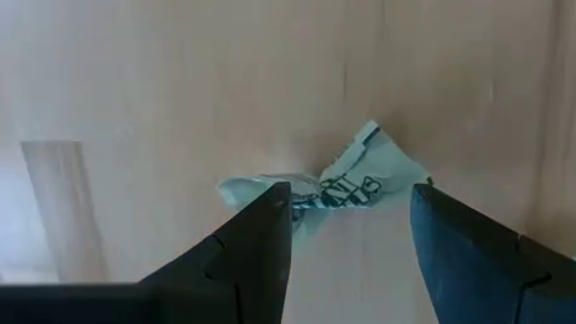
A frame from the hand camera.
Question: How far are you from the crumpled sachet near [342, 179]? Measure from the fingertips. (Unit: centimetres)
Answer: around 0.7 cm

